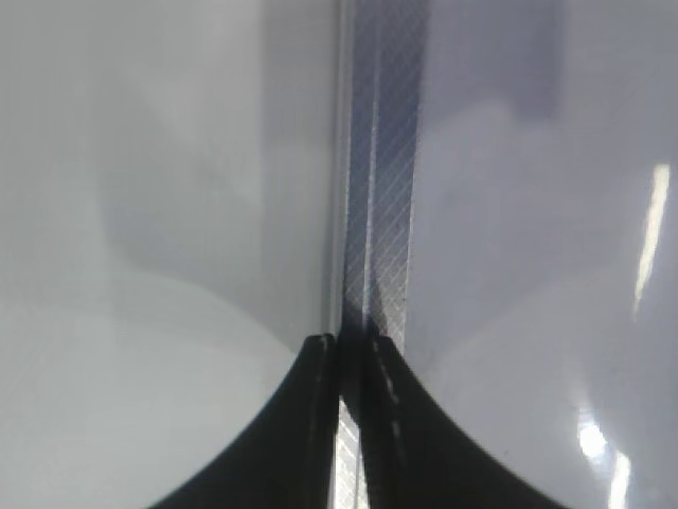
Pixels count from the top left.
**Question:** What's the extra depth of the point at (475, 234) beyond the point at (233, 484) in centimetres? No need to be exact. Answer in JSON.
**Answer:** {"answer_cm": 7}

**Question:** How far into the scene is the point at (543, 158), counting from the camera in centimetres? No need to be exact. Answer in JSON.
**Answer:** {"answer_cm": 13}

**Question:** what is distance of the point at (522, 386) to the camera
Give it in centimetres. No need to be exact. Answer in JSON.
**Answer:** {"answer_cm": 15}

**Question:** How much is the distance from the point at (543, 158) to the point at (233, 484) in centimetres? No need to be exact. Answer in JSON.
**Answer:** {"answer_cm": 11}

